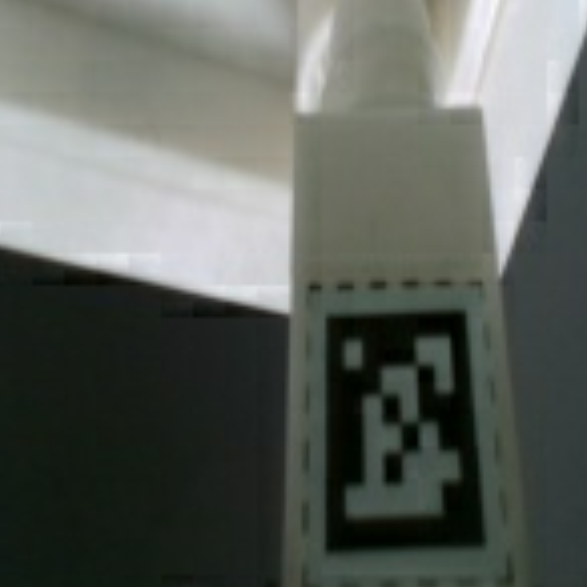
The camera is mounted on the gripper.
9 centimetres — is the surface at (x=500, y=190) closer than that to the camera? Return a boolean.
false
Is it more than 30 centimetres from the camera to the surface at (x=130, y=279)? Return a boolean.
false
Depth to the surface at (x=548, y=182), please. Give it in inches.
7.7 inches
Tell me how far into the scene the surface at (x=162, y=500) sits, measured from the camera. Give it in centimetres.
26.2 centimetres
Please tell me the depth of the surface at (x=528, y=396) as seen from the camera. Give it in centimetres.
23.6 centimetres
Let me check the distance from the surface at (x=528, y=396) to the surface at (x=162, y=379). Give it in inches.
5.4 inches
